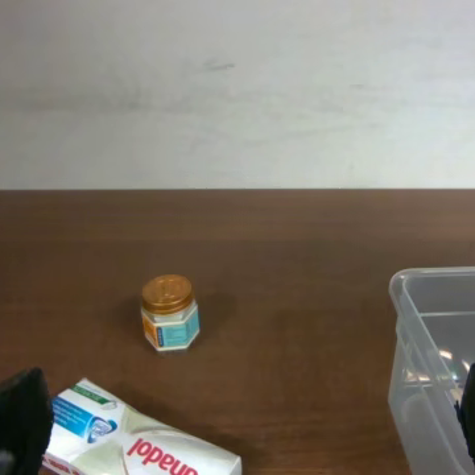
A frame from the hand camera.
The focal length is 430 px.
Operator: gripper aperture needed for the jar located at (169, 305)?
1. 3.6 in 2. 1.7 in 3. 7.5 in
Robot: 2
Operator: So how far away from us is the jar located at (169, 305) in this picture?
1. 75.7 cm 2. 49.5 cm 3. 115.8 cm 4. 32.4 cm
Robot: 4
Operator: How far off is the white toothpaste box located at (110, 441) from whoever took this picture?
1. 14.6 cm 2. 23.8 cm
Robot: 2
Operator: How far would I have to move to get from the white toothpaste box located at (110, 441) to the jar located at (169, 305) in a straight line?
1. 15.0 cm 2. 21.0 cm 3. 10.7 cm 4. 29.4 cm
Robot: 3
